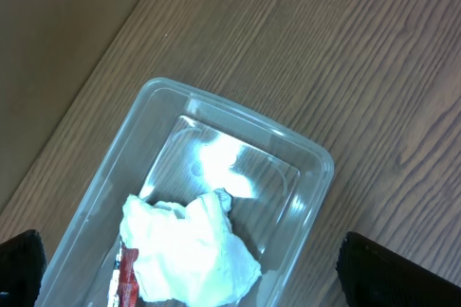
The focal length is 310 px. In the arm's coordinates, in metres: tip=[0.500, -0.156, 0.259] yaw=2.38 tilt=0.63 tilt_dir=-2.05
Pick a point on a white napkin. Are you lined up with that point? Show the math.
White napkin: at (195, 264)
Where the gripper would land if lowered vertically: (236, 206)
Offset right in the image ≈ -0.040 m
Offset up in the image ≈ -0.058 m
Image right, in the arm's axes = (cos(yaw), sin(yaw)) = (cos(2.38), sin(2.38)) = (-0.724, 0.690)
Image up, in the arm's axes = (-sin(yaw), cos(yaw)) = (-0.690, -0.724)
Move = offset right × image right + offset up × image up = -0.040 × (-0.724, 0.690) + (-0.058) × (-0.690, -0.724) = (0.069, 0.014) m
Target = tip + move = (0.500, -0.156) + (0.069, 0.014) = (0.569, -0.142) m
Length of the move = √(0.069² + 0.014²) = 0.070 m
Lined up (within 0.02 m)? 0.070 ≥ 0.02, so no
